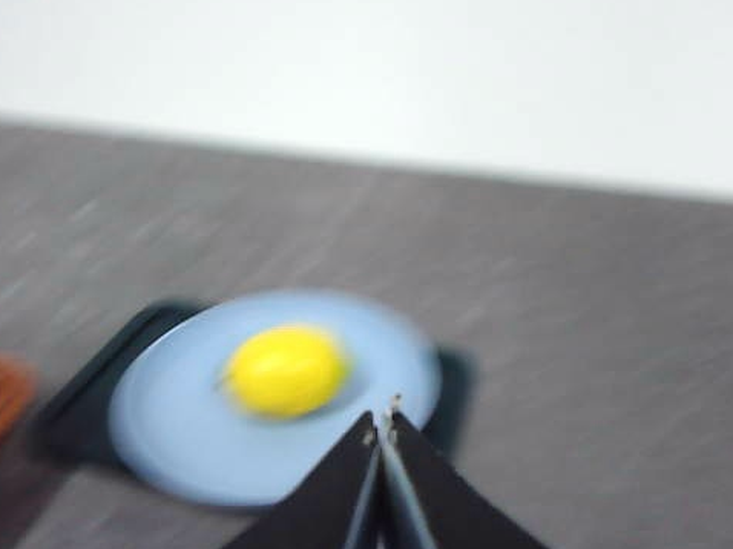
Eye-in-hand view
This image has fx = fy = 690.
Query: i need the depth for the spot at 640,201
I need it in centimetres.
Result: 75
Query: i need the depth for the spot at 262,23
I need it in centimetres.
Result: 80
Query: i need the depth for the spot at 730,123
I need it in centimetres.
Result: 72
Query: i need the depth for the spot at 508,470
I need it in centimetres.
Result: 43
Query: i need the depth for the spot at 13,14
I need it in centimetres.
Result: 87
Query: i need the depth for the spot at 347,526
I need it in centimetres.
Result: 9
